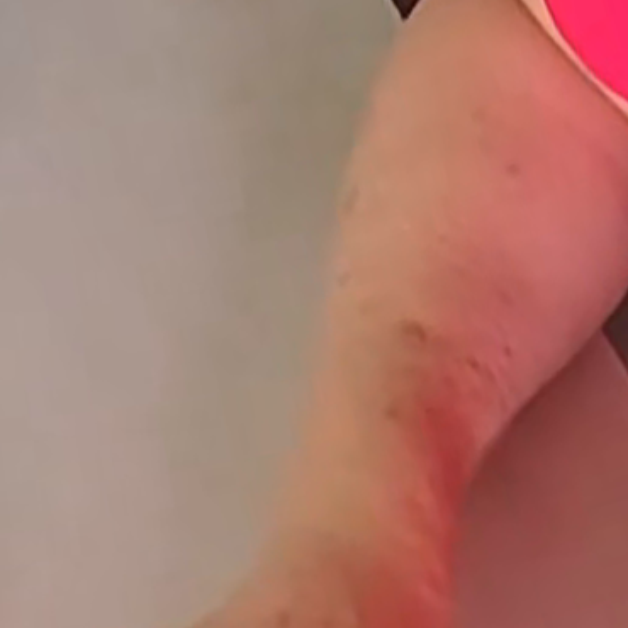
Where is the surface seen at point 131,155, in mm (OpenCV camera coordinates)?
(-66, -58, 460)

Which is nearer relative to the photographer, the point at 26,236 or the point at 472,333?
the point at 472,333

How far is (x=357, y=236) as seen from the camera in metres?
0.37

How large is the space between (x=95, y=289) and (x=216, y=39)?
120 millimetres

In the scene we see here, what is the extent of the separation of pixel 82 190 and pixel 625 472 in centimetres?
20.4

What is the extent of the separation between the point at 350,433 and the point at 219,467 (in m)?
0.10

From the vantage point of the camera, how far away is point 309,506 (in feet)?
1.00

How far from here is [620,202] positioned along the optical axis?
1.273 ft

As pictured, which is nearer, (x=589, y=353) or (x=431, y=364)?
(x=431, y=364)

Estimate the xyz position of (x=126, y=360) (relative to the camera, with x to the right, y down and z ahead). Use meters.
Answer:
(-0.062, 0.015, 0.421)

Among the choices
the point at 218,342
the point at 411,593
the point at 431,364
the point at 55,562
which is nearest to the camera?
the point at 411,593

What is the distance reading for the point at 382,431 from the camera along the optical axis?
12.35 inches

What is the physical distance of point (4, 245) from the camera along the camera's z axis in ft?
1.45

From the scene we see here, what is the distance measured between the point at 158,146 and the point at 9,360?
3.89 inches

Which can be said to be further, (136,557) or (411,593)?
(136,557)

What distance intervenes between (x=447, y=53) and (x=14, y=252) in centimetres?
16.3

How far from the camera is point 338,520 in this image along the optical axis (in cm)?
29.9

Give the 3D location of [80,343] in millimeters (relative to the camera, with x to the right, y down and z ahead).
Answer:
(-78, 10, 425)

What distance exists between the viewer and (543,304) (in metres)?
0.36

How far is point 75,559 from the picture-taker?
387mm

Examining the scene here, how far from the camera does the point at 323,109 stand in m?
0.47

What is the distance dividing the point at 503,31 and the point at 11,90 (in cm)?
19.0

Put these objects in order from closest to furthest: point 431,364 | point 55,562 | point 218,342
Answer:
point 431,364
point 55,562
point 218,342
